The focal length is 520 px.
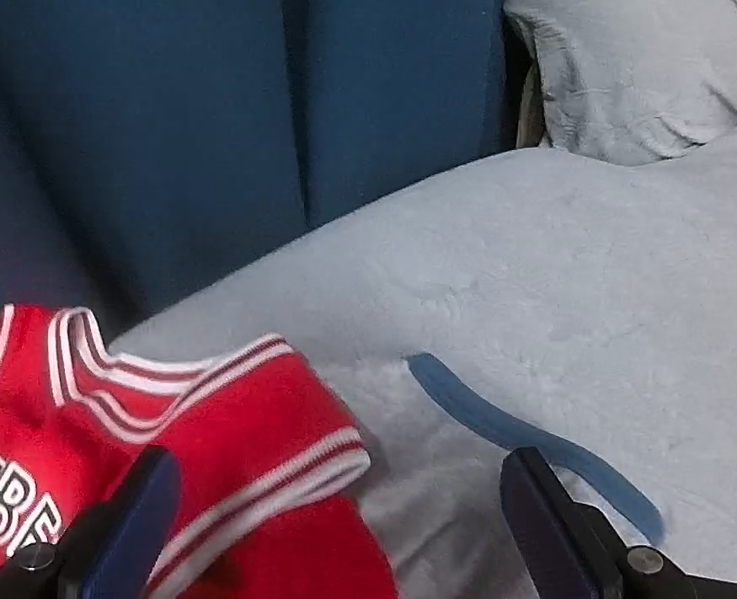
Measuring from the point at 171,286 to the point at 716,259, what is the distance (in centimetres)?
35.9

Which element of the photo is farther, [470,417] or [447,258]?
[447,258]

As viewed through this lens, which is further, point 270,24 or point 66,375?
point 270,24

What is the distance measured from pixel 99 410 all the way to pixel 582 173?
342 millimetres

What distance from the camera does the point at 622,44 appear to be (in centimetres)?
37.9

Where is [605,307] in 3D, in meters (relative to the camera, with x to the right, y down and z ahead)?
(0.124, 0.004, 0.253)

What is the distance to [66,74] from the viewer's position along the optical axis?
210 mm

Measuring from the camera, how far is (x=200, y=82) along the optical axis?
261 millimetres

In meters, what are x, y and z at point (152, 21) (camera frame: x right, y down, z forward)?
(-0.107, -0.143, 0.221)

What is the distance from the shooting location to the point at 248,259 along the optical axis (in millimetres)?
359

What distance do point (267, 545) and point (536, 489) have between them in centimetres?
8.4

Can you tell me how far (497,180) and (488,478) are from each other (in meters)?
0.234

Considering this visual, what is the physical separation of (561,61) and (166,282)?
14.27 inches

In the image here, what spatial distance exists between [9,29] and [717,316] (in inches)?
15.53

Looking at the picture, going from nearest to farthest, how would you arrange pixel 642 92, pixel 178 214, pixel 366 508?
pixel 366 508 < pixel 178 214 < pixel 642 92

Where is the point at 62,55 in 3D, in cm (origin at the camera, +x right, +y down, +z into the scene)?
(-14.8, -12.2, 20.2)

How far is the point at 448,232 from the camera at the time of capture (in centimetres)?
30.4

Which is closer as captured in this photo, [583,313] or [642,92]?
[583,313]

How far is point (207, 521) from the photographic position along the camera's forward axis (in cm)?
14.5

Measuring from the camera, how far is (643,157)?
0.395 meters

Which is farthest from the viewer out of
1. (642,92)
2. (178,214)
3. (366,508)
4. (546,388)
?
(642,92)

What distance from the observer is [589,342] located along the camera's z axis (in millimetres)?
237

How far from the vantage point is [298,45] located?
0.951 feet
